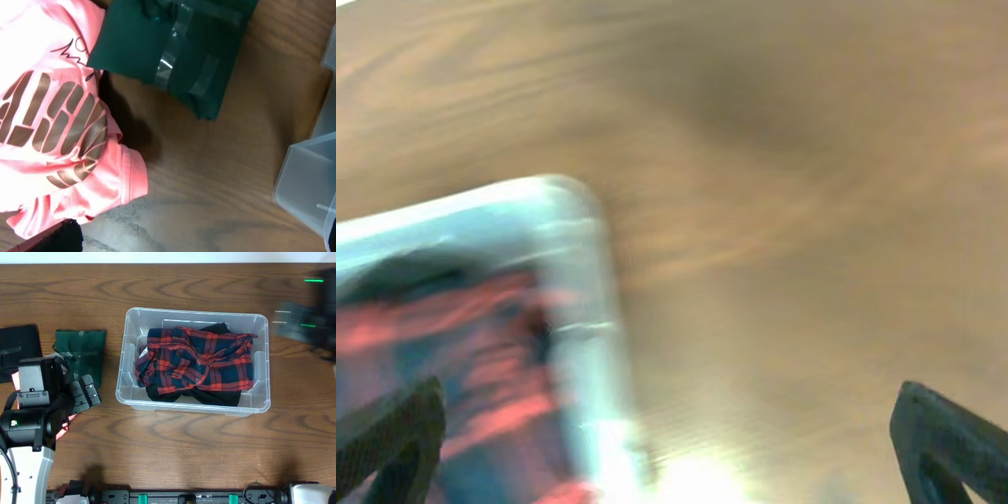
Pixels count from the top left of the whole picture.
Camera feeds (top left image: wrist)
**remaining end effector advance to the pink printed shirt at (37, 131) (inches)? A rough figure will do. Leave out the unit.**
5

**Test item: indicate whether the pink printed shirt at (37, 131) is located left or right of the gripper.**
left

